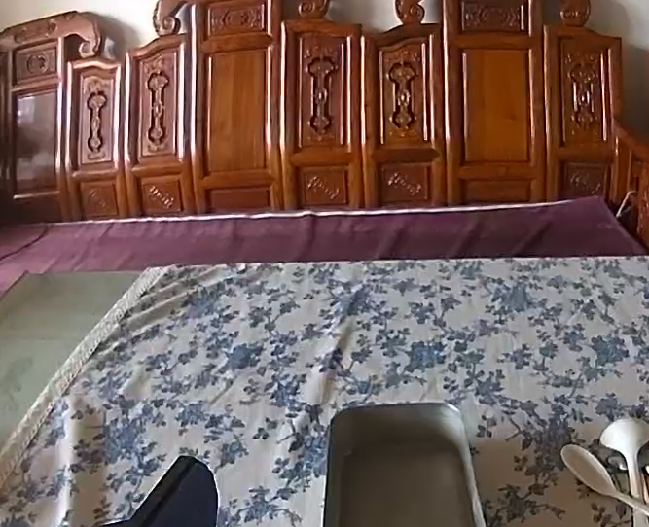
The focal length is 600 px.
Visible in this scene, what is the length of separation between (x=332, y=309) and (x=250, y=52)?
1.00 metres

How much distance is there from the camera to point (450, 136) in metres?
1.51

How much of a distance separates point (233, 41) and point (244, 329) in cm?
104.6

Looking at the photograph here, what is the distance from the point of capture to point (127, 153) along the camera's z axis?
66.39 inches

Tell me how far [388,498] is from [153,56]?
149.9 cm

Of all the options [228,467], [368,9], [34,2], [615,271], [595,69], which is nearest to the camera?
[228,467]

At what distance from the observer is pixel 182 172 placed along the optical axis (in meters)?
1.66

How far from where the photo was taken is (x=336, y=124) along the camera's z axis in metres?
1.57

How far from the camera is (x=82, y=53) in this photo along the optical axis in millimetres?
1666

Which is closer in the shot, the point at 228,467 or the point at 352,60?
the point at 228,467

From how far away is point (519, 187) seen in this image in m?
1.51

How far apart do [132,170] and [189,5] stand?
0.49 m

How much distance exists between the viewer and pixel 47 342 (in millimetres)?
829

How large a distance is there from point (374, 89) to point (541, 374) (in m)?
1.08

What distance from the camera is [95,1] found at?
1640 millimetres

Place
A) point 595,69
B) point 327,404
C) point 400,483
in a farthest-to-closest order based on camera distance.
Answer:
1. point 595,69
2. point 327,404
3. point 400,483

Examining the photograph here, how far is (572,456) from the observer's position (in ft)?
1.61

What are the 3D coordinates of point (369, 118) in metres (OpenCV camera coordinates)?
(0.109, -0.383, 1.546)

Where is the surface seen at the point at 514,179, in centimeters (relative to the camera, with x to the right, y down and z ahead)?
(49.2, -22.5, 150.4)

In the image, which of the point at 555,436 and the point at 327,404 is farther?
the point at 327,404

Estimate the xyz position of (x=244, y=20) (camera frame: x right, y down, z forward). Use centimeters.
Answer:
(-24.4, -66.2, 155.5)

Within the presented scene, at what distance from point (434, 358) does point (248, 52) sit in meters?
1.17
